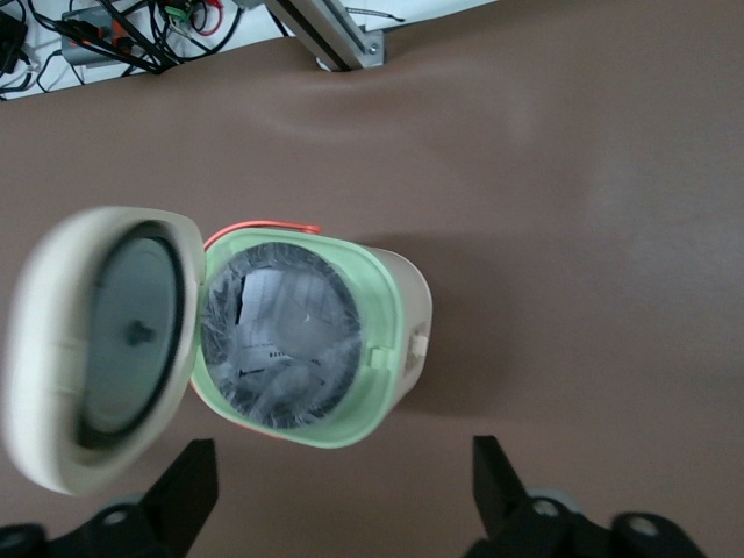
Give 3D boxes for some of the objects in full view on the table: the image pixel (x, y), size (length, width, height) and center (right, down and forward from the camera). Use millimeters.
1. white and green container: [291, 331]; [158, 153, 338]; [-55, 44, 345] mm

